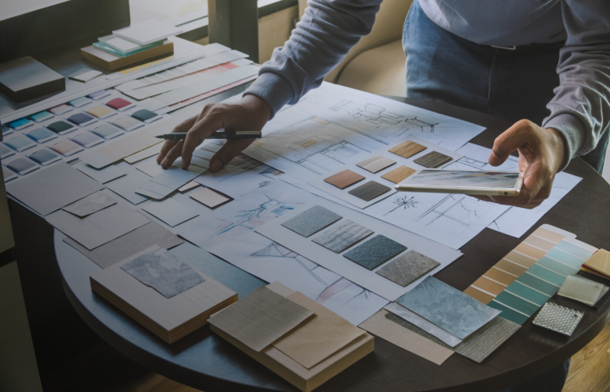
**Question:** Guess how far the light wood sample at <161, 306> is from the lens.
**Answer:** 45.6 in

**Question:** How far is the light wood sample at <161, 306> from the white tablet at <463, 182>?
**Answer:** 18.7 in

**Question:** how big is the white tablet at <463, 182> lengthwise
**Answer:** 7.2 in

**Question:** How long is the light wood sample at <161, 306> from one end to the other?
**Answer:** 7.6 in

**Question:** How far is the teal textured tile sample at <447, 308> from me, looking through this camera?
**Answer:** 46.7 in

